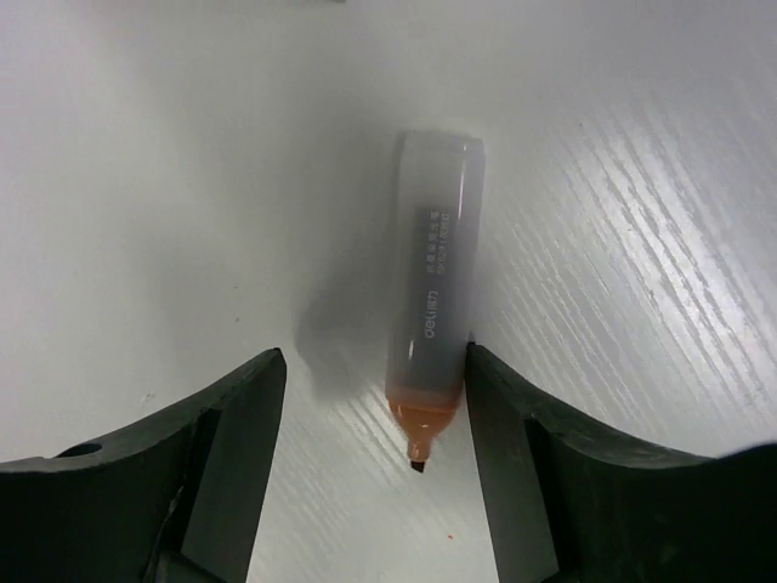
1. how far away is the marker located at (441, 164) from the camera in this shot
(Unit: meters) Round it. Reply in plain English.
The camera is separated from the marker located at (441, 164) by 0.14 m.
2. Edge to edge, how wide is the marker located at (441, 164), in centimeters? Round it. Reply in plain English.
The span of the marker located at (441, 164) from edge to edge is 2 cm.
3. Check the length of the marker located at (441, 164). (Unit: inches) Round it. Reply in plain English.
Lengthwise, the marker located at (441, 164) comes in at around 4 in.
